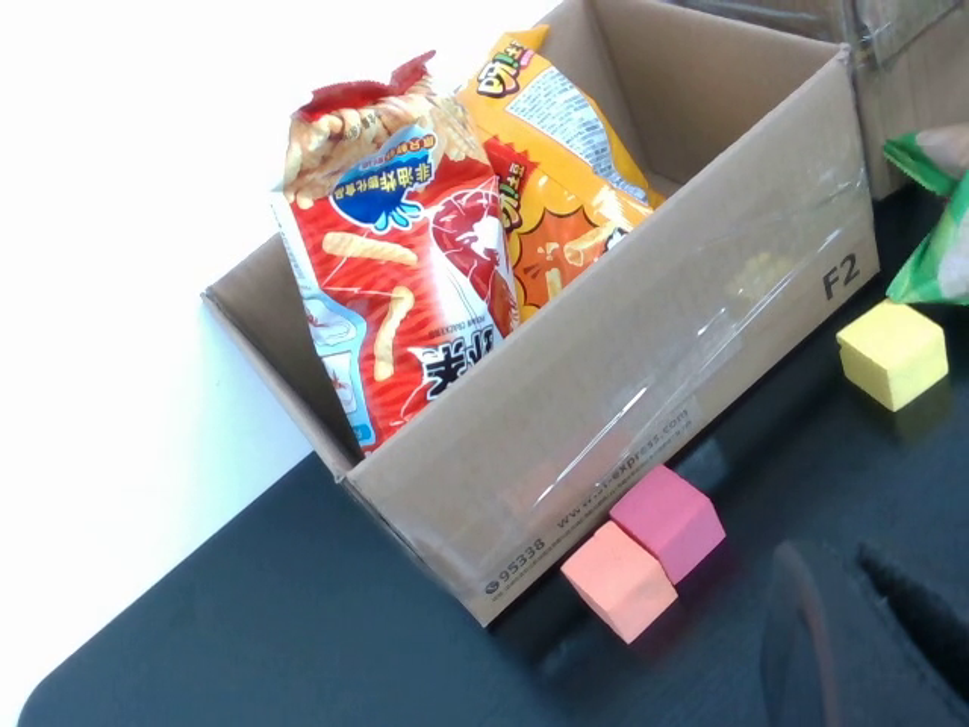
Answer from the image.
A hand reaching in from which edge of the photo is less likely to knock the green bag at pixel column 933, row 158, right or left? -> left
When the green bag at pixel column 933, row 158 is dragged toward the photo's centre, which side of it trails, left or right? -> right
